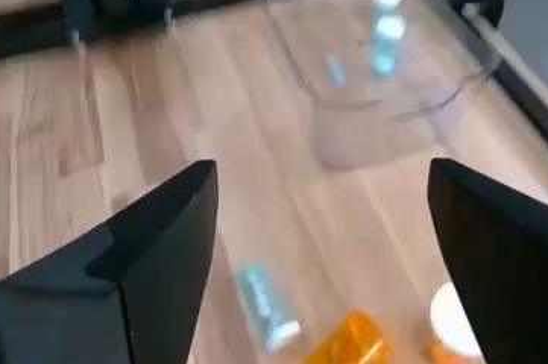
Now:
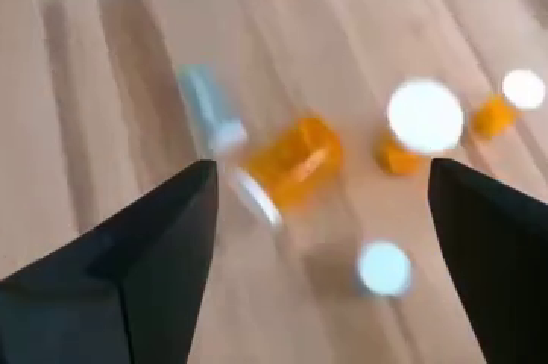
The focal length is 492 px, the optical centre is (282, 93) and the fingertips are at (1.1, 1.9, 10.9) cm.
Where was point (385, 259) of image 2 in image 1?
out of view
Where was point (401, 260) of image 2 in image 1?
out of view
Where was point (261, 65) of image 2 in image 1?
[310, 260]
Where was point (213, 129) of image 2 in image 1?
[269, 328]
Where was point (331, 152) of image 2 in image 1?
[380, 349]
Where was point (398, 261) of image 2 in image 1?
out of view
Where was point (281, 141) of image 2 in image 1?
[332, 338]
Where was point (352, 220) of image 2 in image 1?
out of view
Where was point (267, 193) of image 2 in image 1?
out of view
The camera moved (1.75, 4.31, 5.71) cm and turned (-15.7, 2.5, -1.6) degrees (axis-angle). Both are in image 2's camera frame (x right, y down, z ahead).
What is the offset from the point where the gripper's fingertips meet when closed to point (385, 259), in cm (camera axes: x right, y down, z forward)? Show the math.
Match in image 1: out of view, so can't triangulate
Estimated depth ≈ 25.7 cm
Right of the camera = (x - centre x) · depth / focal length = (385 - 282) · 25.7 / 492 = 5.4 cm
Down from the camera = (y - centre y) · depth / focal length = (259 - 93) · 25.7 / 492 = 8.7 cm
Offset = (right, down, depth) - fingertips = (5.4, 8.7, 25.7) - (1.1, 1.9, 10.9) = (4.3, 6.8, 14.8) cm
Between the fingers? no
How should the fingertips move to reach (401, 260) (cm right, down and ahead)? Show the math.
Match in image 1: out of view, so can't triangulate
Estimated depth ≈ 25.8 cm
Right of the camera = (x - centre x) · depth / focal length = (401 - 282) · 25.8 / 492 = 6.2 cm
Down from the camera = (y - centre y) · depth / focal length = (260 - 93) · 25.8 / 492 = 8.8 cm
Offset = (right, down, depth) - fingertips = (6.2, 8.8, 25.8) - (1.1, 1.9, 10.9) = (5.1, 6.9, 14.9) cm
Between the fingers? no
